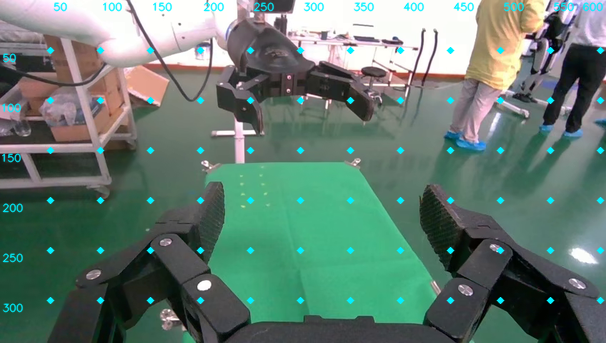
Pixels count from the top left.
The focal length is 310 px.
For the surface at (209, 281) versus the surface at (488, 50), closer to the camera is the surface at (209, 281).
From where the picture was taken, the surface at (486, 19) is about 6.8 ft away.
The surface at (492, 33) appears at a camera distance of 6.8 ft.
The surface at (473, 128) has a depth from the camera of 8.4 ft.
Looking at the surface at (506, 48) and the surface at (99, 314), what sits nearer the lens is the surface at (99, 314).
